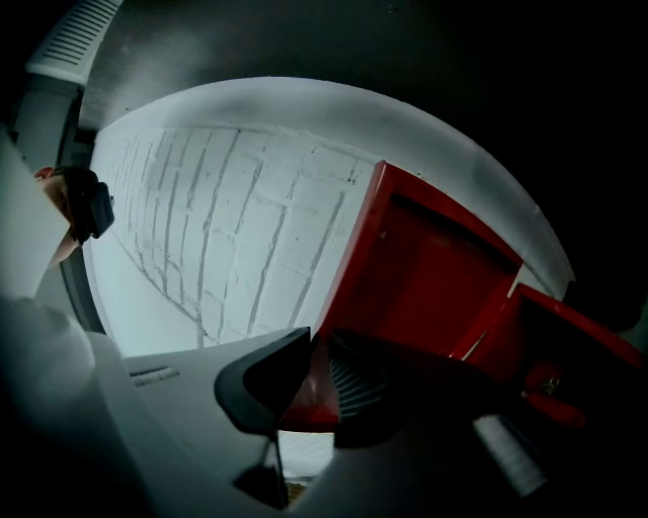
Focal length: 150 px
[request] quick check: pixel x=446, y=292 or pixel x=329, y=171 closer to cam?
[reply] Pixel x=446, y=292
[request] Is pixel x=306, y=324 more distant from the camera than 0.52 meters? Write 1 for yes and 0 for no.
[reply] 0
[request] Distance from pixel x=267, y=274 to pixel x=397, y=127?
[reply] 0.25 meters
